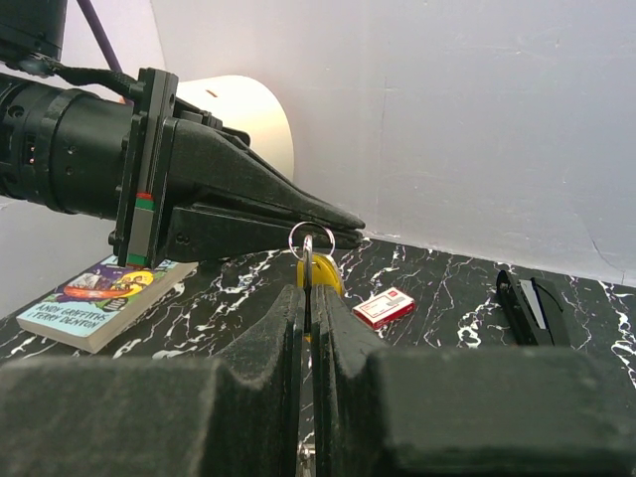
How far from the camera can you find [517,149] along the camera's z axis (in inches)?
20.32

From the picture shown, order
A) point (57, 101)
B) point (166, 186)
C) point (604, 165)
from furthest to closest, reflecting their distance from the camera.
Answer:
point (604, 165)
point (57, 101)
point (166, 186)

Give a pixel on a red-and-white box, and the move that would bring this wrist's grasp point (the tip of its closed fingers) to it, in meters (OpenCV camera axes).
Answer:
[386,307], offset (0.090, 0.063, 0.328)

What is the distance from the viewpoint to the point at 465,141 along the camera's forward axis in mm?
541

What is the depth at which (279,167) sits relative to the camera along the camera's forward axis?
61.9 cm

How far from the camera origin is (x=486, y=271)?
55.2 cm

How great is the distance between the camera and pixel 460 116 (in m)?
0.531

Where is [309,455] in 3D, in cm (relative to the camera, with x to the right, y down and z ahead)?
(-0.8, 18.1, 32.9)

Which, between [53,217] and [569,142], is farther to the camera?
[53,217]

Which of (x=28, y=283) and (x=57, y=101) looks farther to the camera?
(x=28, y=283)

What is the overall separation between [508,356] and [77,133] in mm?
188

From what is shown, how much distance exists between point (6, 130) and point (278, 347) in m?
0.160

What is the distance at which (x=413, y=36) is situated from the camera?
20.25 inches

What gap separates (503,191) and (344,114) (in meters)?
0.259

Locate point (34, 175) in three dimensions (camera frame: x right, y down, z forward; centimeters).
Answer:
(-12.2, -2.9, 16.6)

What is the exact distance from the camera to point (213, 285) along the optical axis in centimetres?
55.6

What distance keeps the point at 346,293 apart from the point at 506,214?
25.8 cm

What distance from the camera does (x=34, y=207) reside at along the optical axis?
562 millimetres
